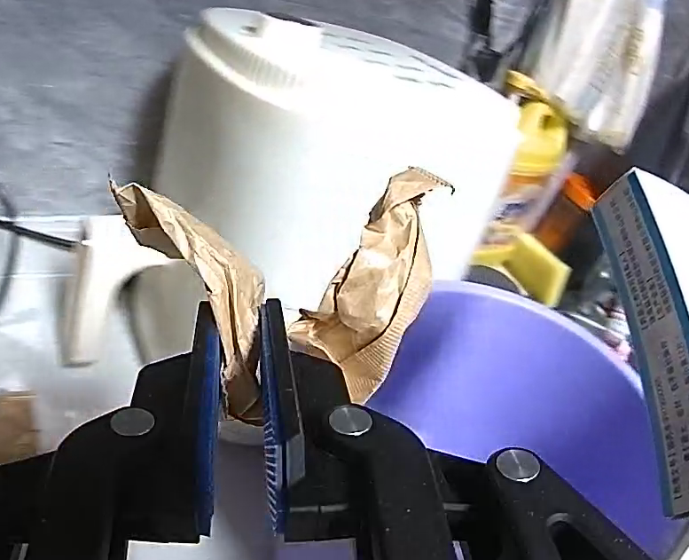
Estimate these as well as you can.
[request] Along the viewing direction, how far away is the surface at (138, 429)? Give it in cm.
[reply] I'd say 7.7 cm.
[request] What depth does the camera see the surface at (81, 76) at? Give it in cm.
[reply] It's roughly 35.6 cm from the lens.
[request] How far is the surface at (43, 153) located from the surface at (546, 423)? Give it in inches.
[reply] roughly 16.4 in
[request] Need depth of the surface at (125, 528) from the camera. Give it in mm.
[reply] It's 65 mm away.
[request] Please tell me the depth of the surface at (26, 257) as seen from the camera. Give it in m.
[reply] Close to 0.409 m.
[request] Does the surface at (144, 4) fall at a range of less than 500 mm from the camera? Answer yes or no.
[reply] Yes
